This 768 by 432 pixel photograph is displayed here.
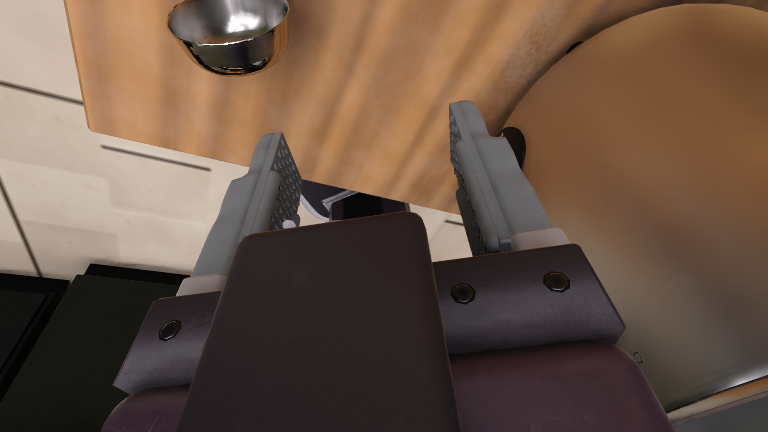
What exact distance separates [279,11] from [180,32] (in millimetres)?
74

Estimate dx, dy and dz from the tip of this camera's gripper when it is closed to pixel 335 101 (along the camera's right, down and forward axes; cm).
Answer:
(-4.3, -8.5, 20.3)

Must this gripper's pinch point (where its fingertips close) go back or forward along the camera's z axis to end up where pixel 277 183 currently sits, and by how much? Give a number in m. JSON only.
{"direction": "back", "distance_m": 0.029}

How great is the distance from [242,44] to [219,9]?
81mm

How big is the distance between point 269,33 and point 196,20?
8.1 cm

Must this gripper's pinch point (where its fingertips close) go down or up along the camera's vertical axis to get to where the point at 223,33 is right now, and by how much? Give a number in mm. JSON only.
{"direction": "up", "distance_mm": 119}

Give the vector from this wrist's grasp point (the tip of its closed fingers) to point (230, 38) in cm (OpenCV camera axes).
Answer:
(-12.1, -11.5, 13.7)

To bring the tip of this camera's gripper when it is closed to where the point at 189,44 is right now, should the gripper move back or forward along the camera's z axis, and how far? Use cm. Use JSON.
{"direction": "forward", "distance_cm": 7.7}

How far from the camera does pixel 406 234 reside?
53 millimetres

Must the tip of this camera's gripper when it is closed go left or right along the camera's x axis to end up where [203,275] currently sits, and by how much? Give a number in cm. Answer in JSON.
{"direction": "left", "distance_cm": 4.2}

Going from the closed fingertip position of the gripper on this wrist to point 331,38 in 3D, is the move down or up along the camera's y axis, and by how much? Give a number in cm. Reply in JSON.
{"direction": "up", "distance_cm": 12.7}

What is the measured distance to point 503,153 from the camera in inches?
4.44

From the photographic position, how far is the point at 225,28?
0.290 m

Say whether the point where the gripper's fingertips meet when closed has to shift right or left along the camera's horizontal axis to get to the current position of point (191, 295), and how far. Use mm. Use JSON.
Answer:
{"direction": "left", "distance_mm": 37}

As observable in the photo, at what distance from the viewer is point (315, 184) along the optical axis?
1.071 meters

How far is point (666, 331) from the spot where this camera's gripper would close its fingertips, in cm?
19.5

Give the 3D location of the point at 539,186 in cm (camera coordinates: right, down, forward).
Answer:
(13.7, -2.6, 31.2)

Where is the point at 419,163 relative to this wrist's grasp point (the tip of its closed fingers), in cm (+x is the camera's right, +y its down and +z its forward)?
(4.9, -3.2, 27.2)

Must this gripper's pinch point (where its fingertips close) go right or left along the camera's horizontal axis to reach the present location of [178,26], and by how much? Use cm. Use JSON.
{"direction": "left", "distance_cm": 14.4}

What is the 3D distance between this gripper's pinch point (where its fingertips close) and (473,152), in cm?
5.3
